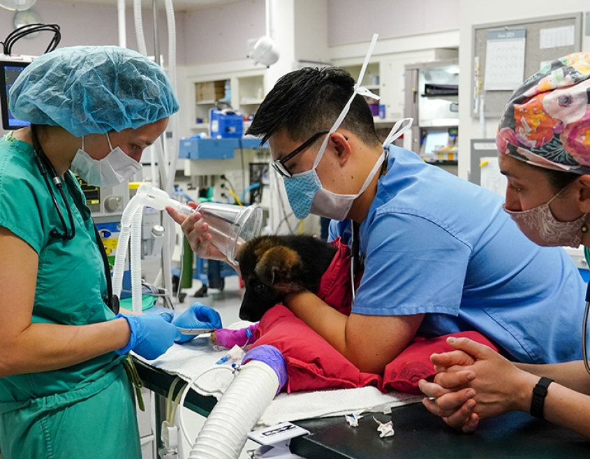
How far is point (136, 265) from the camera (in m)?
1.803
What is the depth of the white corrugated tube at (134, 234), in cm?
179.2
